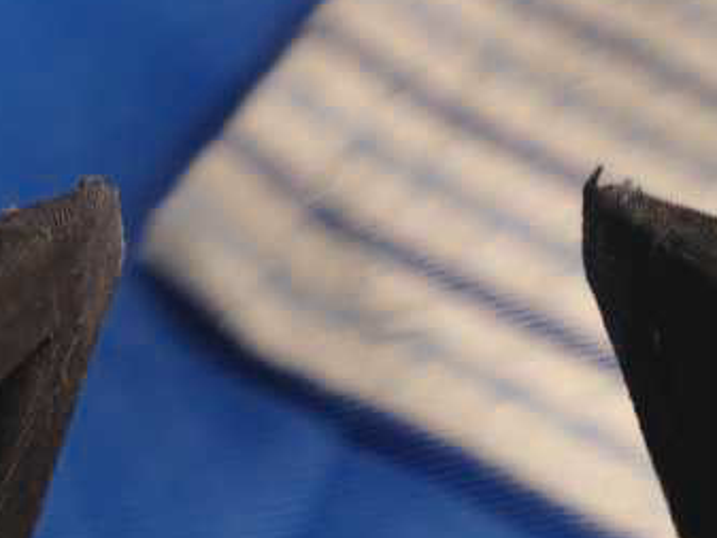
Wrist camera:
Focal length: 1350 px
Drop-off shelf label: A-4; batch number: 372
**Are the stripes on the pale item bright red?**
No, the stripes are a dark bluish grey.

**Could you tell me how far apart the spot at column 603, row 90 and point column 5, row 434 really are (centimetres)? Roughly is fine.**
15

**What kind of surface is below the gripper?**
A plain blue surface

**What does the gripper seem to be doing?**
Reaching for a striped item

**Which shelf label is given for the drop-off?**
The drop-off shelf label is A-4.

